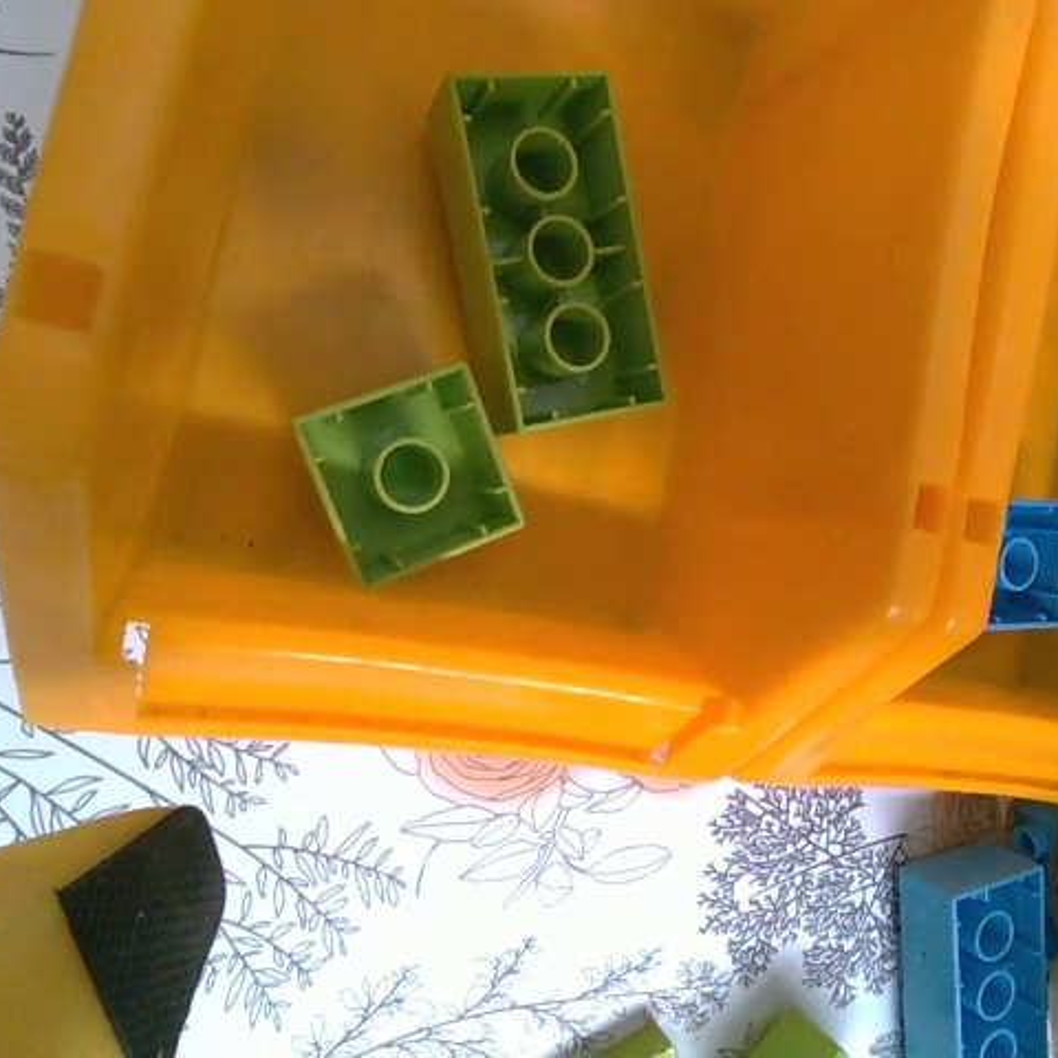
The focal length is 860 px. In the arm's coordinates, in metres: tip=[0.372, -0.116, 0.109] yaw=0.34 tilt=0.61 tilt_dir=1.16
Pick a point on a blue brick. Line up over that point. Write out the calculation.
Blue brick: pixel (973, 902)
Where the gripper would land: (484, 729)
Gap right in the picture ≈ 0.133 m
Gap up in the picture ≈ -0.065 m
Picture right, in the arm's axes = (cos(yaw), sin(yaw)) = (cos(0.34), sin(0.34)) = (0.943, 0.333)
Picture up, in the arm's axes = (-sin(yaw), cos(yaw)) = (-0.333, 0.943)
Move = gap right · picture right + gap up · picture up = 0.133 · (0.943, 0.333) + (-0.065) · (-0.333, 0.943) = (0.147, -0.017) m
Goal = tip + move = (0.372, -0.116) + (0.147, -0.017) = (0.519, -0.133) m
Distance to move = √(0.147² + (-0.017)²) = 0.148 m
Lined up before the move (within 0.02 m)? 0.148 ≥ 0.02, so no
